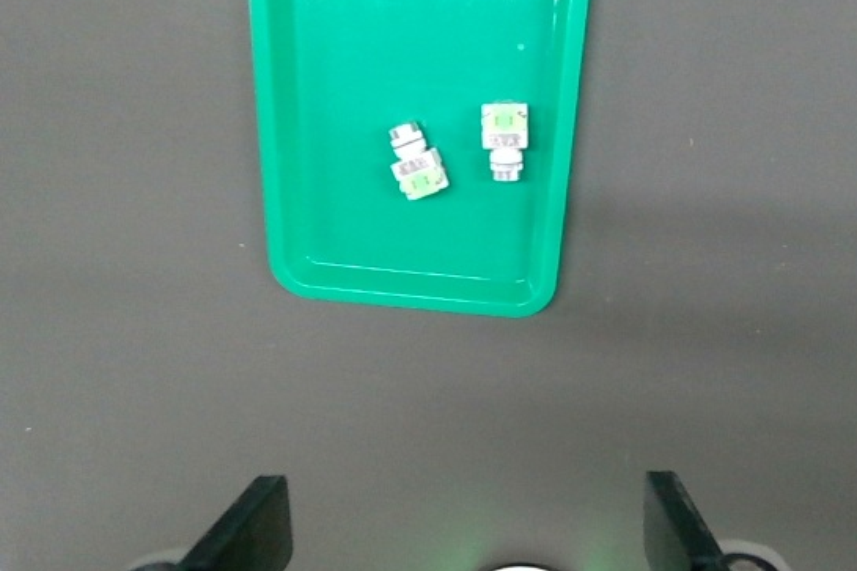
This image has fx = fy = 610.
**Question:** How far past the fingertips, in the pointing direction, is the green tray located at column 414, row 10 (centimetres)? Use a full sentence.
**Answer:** Depth-wise, along the approach, the green tray located at column 414, row 10 lies in front of the fingers by 35.5 centimetres.

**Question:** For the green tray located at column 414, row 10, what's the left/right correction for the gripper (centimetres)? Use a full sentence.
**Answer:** To line the gripper up with the green tray located at column 414, row 10, it needs to move 6.7 centimetres left.

